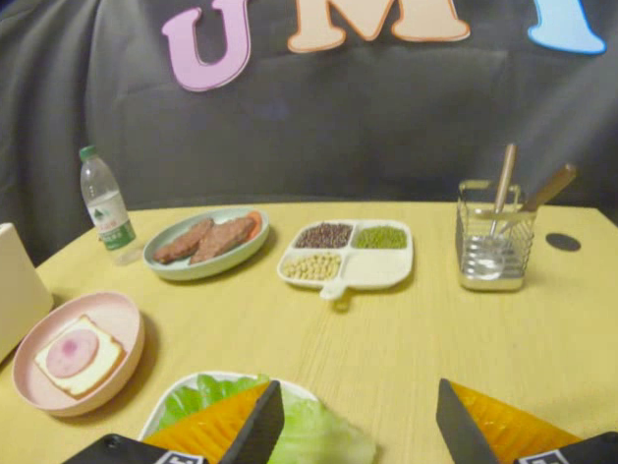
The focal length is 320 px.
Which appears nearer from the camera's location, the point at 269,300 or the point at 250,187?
the point at 269,300

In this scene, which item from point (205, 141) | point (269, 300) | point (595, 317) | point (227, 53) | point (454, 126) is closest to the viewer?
point (595, 317)

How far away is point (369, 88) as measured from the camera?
0.58 m

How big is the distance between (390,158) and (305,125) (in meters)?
0.20

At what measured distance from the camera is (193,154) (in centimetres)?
80.6

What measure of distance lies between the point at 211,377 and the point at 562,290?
1.184 feet

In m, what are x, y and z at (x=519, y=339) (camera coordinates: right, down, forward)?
(0.181, 0.107, 0.223)

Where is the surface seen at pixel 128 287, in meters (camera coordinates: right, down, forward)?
(-0.287, 0.089, 0.441)

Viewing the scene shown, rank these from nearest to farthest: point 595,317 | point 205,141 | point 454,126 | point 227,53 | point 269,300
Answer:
1. point 595,317
2. point 269,300
3. point 454,126
4. point 227,53
5. point 205,141

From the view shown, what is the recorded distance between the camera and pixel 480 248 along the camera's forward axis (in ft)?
0.91

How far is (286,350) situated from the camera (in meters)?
0.28

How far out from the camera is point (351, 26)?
0.52 meters

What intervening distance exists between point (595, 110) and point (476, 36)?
0.29 metres

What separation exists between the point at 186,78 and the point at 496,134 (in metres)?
0.75

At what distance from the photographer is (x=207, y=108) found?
0.73 m

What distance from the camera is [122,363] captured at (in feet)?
0.79

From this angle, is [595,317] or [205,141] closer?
[595,317]

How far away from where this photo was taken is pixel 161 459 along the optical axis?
61 millimetres

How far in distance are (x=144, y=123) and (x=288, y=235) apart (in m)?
0.64

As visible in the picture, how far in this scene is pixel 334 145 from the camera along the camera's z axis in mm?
674

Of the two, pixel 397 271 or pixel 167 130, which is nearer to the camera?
pixel 397 271

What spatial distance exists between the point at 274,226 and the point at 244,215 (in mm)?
66

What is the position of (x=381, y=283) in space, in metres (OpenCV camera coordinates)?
(0.074, 0.060, 0.320)
